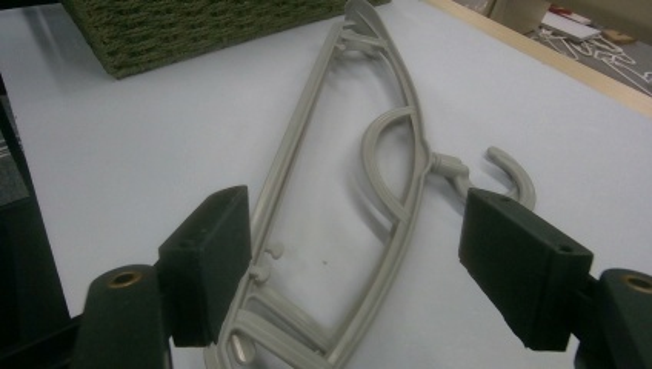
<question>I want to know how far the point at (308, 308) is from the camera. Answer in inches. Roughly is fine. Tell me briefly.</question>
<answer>Looking through the camera, the point at (308, 308) is about 8 in away.</answer>
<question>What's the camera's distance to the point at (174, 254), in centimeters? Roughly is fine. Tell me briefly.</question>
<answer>Relative to the camera, the point at (174, 254) sits at a depth of 7 cm.</answer>
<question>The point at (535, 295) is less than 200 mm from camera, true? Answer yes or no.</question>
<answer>Yes</answer>
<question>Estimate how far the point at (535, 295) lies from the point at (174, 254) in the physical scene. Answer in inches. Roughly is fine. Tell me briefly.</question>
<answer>The point at (174, 254) and the point at (535, 295) sit about 3 in from each other.</answer>
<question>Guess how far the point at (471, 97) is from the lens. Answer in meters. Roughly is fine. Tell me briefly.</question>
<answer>The camera is separated from the point at (471, 97) by 0.34 m.</answer>
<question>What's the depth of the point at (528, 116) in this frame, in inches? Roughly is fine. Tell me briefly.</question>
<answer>The camera is separated from the point at (528, 116) by 13 in.</answer>
